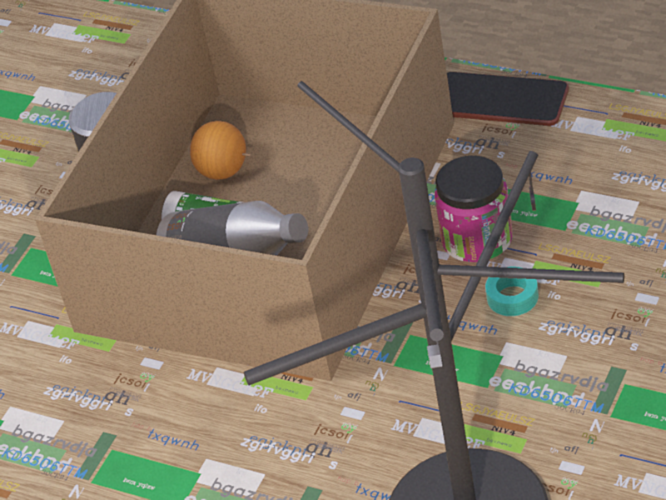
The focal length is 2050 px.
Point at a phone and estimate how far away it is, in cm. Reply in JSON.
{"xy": [506, 98], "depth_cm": 236.3}
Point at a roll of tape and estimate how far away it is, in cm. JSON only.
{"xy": [511, 302], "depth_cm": 212.1}
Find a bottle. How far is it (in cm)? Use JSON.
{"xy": [236, 227], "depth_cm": 211.7}
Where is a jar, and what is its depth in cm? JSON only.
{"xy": [470, 206], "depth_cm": 213.4}
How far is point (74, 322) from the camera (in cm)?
219.7
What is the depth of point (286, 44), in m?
2.352
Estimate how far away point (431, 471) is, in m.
1.985
